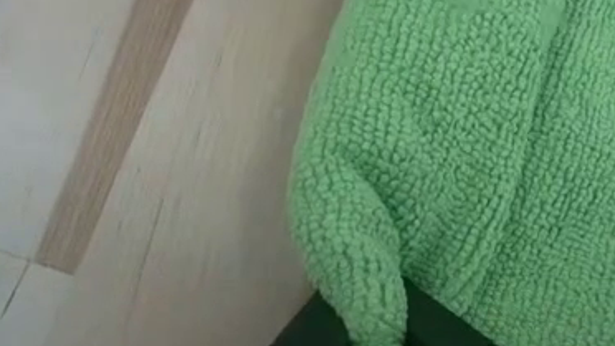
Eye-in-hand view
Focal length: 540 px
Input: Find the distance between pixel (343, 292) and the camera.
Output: I'd estimate 86 millimeters.
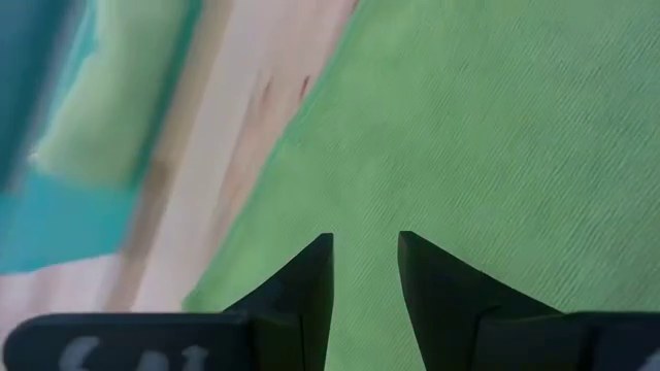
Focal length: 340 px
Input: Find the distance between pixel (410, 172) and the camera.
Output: I'd estimate 158 millimeters.
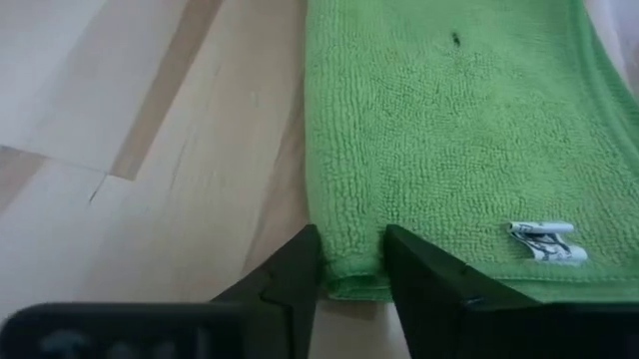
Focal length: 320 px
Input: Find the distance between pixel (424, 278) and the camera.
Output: I'd estimate 73 millimeters.
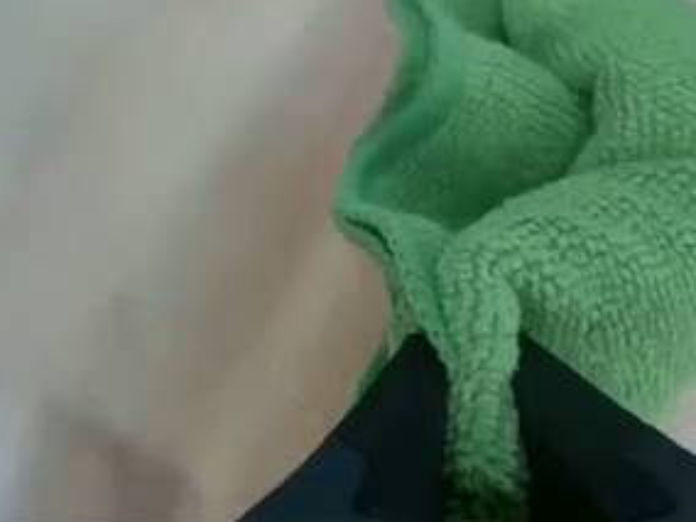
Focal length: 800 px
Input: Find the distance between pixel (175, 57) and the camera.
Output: I'd estimate 220 millimeters.
